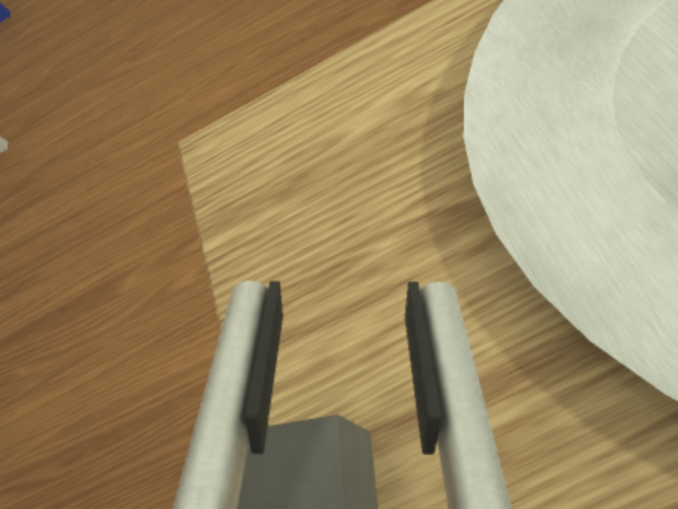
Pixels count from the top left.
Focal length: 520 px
The left/right gap between the gripper fingers and the cube measures 9 millimetres to the left.
To center on the surface at x=594, y=208, the arm must translate right.
To be in line with the surface at x=562, y=47, the fingertips should slide 87 millimetres to the right.
